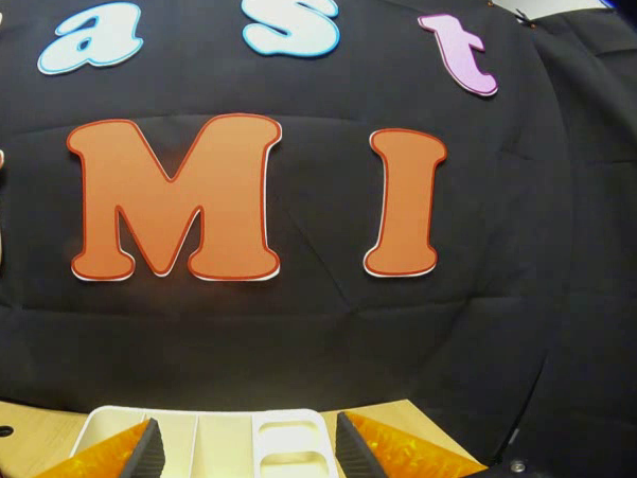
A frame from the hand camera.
the table near (19, 429) observed depth (m):
0.416
farther from lens, the spot at (479, 377) or the spot at (50, 140):
spot at (479, 377)
sensor-to-spot at (341, 46) distance (m):
0.549
line length the spot at (50, 140) to the table near (19, 429) (m):
0.717
